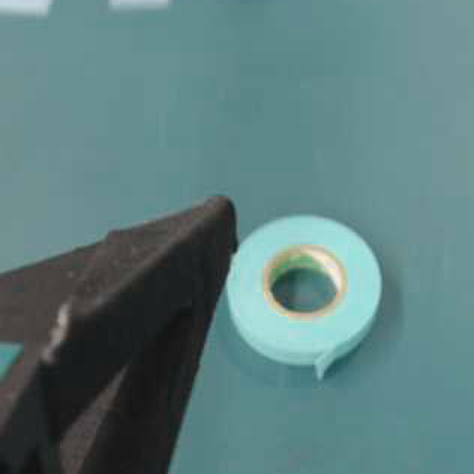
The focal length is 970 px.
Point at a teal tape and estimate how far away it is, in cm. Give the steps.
Location: (318, 338)
Edges: (269, 358), (336, 223)
Span in pixels = √((336 − 269)² + (358 − 223)²) = 151 px
Actual span ≈ 5.5 cm
Distance from the camera = focal length × actual span ÷ span in pixels = 970 × 5.5 ÷ 151 = 35.3 cm
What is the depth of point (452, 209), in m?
0.375
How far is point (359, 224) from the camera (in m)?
0.368
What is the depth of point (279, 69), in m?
0.410
